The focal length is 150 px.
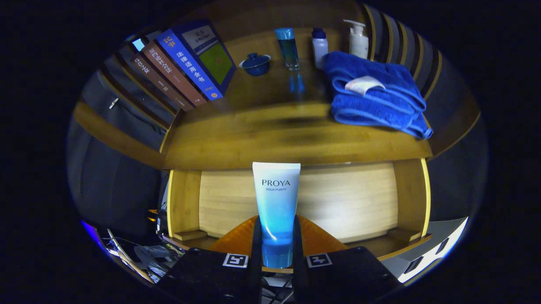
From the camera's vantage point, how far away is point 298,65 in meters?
0.287

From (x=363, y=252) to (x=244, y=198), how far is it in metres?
0.289

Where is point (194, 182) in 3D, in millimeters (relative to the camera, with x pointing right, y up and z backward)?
(-195, -84, -327)

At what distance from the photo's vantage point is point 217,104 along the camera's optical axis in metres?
0.297

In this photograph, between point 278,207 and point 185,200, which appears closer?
point 278,207

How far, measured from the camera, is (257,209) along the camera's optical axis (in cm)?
29.1

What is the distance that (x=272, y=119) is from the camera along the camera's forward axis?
237 millimetres

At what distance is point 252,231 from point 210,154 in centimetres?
17.9

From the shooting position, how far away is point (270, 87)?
0.281 meters

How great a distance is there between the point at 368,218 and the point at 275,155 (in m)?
0.251

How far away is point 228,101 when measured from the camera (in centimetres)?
29.1

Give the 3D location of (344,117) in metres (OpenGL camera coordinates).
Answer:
(0.104, 0.058, -0.184)

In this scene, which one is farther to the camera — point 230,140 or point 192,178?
point 192,178

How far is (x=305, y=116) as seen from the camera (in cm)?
22.3

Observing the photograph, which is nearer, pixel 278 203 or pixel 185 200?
pixel 278 203

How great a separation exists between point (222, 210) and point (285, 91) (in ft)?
1.091

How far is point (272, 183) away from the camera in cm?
9.8
